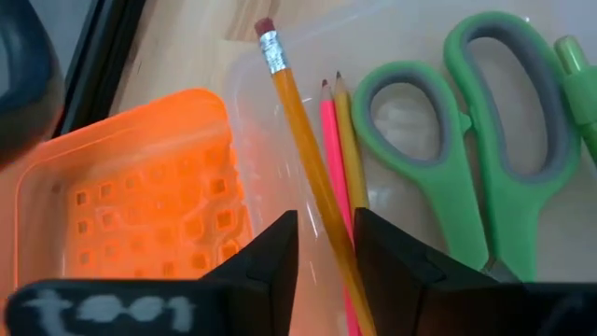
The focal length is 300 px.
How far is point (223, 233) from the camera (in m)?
0.141
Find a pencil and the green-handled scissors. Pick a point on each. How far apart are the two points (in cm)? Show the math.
Pencil: at (272, 50), depth: about 10.3 cm
Green-handled scissors: at (519, 192), depth: about 10.2 cm
Offset in the image plane: about 9.7 cm
Depth offset = 10.3 - 10.2 = 0.1 cm
Distance = sqrt(offset in the image plane^2 + depth offset^2) = sqrt(9.7^2 + 0.1^2) = 9.7 cm
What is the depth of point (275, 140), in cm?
14.6
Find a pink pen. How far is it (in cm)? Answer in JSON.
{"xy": [326, 106], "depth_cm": 13.5}
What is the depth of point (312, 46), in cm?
15.3
